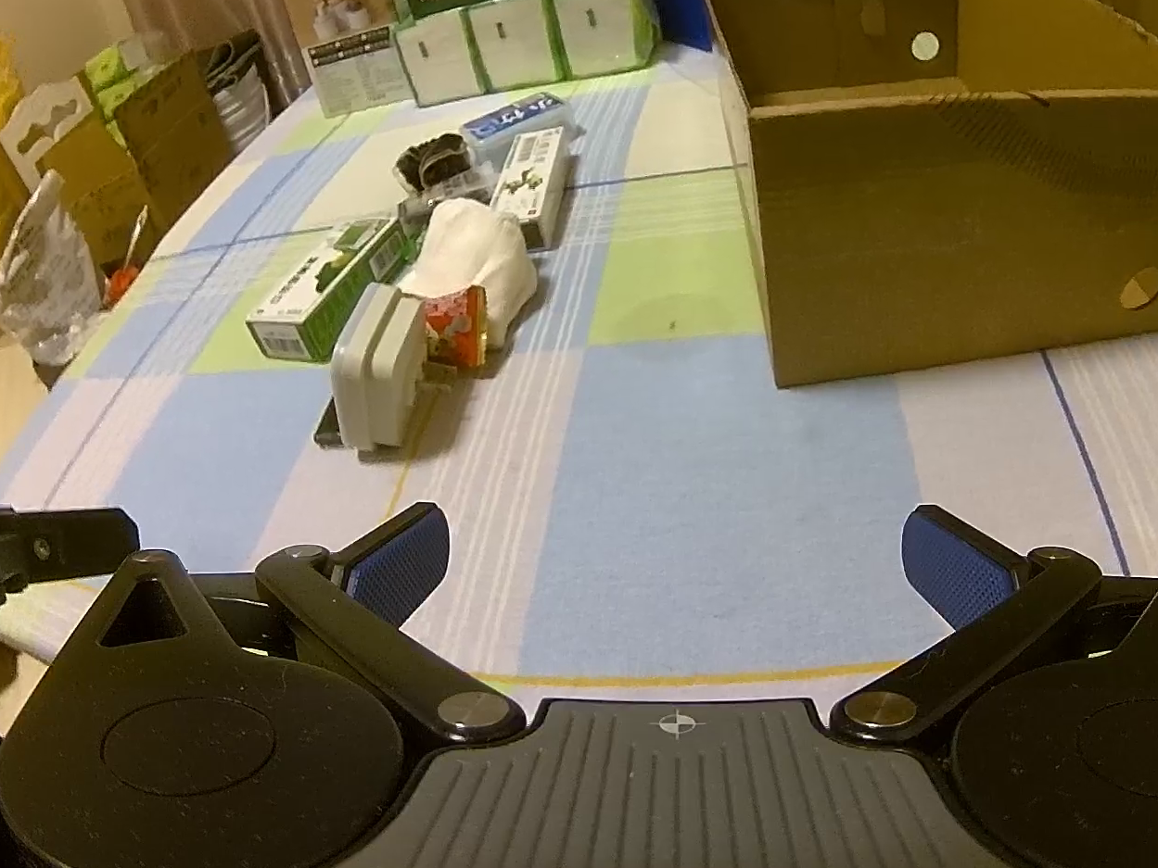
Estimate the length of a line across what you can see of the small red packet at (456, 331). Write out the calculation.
Actual size ≈ 3.9 cm
Opposite edges: (453, 294), (460, 369)
Size in pixels = √((460 − 453)² + (369 − 294)²) = 75 px
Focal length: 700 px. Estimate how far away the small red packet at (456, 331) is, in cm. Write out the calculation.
Distance from the camera = focal length × actual size / size in pixels = 700 × 3.9 / 75 = 36.4 cm
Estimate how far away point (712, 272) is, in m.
0.388
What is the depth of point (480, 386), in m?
0.343
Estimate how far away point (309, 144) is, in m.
0.669
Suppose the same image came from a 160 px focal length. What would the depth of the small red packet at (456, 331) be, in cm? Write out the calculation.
Distance from the camera = focal length × actual size / size in pixels = 160 × 3.9 / 75 = 8.3 cm
